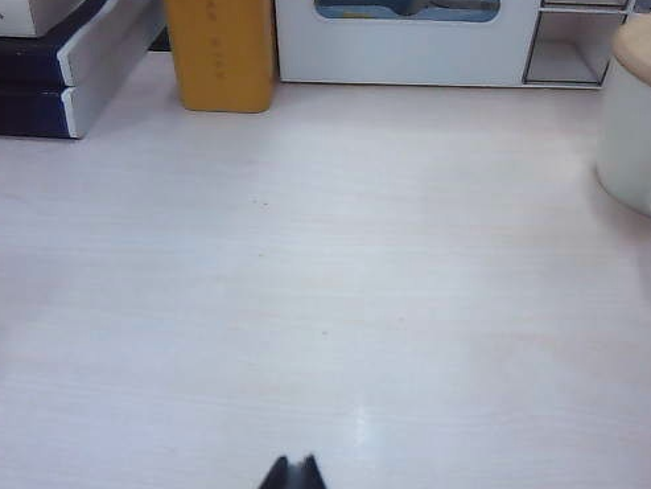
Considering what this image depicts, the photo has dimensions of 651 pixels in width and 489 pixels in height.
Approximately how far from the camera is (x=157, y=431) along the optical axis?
227 millimetres

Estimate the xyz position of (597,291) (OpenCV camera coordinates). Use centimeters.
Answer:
(12.9, 2.2, 28.1)

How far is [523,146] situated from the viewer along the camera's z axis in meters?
0.375

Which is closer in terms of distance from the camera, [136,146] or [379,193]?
[379,193]

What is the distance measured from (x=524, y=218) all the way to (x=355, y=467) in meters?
0.171

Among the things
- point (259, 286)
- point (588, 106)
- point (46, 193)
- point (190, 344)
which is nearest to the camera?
point (190, 344)

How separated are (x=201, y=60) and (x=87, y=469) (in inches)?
9.91

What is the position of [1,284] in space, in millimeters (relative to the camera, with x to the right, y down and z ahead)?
(-147, 18, 282)

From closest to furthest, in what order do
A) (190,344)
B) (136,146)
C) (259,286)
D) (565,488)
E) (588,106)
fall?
(565,488) < (190,344) < (259,286) < (136,146) < (588,106)

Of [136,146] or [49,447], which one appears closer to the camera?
[49,447]

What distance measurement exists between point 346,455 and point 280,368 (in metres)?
0.046

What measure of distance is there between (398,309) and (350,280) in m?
0.028

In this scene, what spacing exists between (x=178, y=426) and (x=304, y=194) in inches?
5.89

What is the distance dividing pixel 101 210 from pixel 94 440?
137 millimetres

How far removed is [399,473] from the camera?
214 mm

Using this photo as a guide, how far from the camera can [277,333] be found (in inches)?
10.28

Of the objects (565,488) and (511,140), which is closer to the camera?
(565,488)

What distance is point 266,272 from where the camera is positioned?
0.289 metres

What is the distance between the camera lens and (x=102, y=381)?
0.243 metres

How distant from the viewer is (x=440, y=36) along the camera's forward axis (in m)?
0.401

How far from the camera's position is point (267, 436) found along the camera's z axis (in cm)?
22.5

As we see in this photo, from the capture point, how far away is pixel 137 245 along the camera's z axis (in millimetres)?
303

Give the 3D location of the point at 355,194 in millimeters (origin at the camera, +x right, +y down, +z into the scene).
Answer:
(17, -28, 336)
